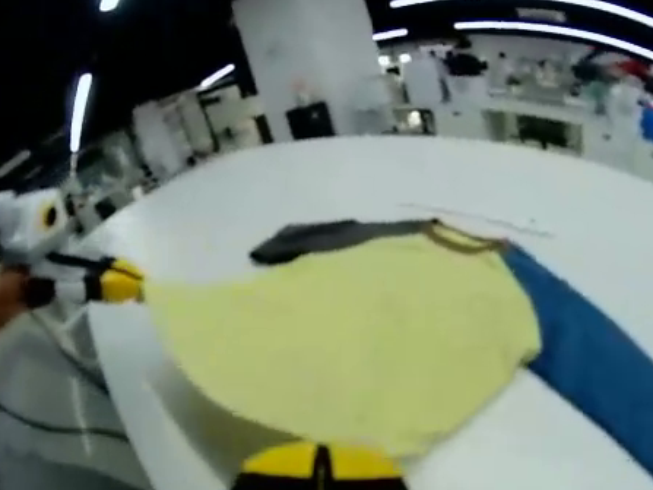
Query: Distance from camera: which is greater, the spot at <453, 76> or the spot at <303, 138>?
Result: I'd go with the spot at <303, 138>.
Query: Straight-line distance, the spot at <275, 63> to the spot at <453, 76>?
Result: Looks like 1.786 m.
Query: For this image, determine the depth of the spot at <291, 259>.
Result: Somewhere near 0.463 m.
Query: Which has more distance from the camera: the spot at <127, 246> or the spot at <275, 63>?
Result: I'd go with the spot at <275, 63>.
